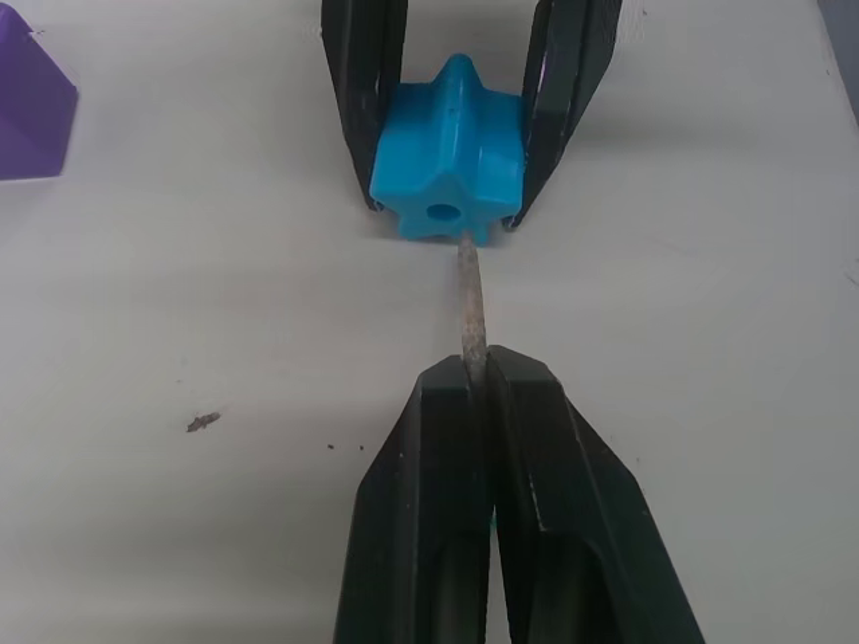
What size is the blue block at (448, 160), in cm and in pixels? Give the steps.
Physical size: about 3.9 cm
Opposite edges: (443, 235), (456, 56)
Size in the image = sqrt((456 - 443)^2 + (235 - 56)^2) = 179 px
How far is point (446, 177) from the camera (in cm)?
10.5
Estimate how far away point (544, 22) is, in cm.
10.5
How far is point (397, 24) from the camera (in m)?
0.112
